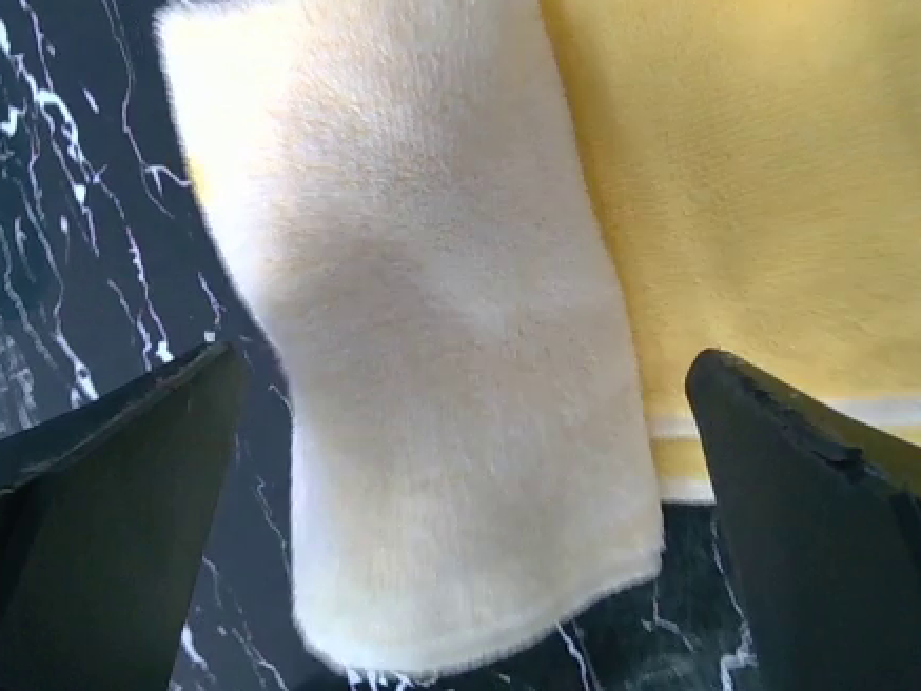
how far away is the towel located at column 369, row 104 from the camera in this shot Approximately 15.1cm
Do we move right or left to line up with the towel located at column 369, row 104? Left
